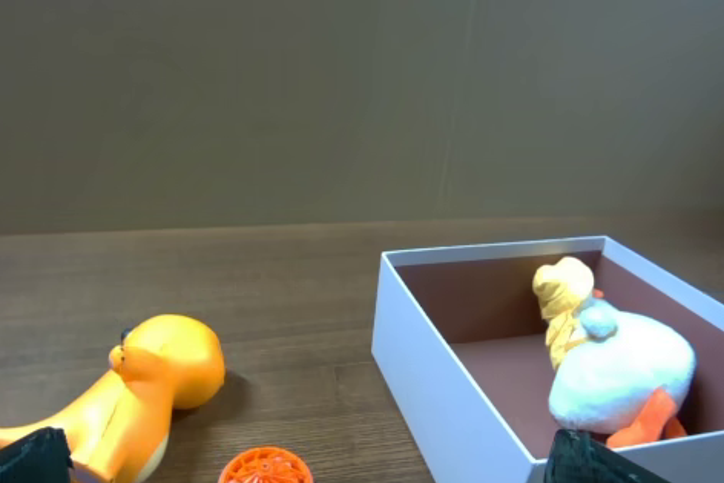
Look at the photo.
At what distance from the camera does the white duck near 621,354 appear? Answer: roughly 0.307 m
Distance the end effector must still advance to come level with the box near 454,305? Answer: roughly 0.276 m
The box near 454,305 is to the right of the end effector, true? Return a boolean. Answer: true
Does the white duck near 621,354 appear on the left or right relative to the tool tip? Answer: right
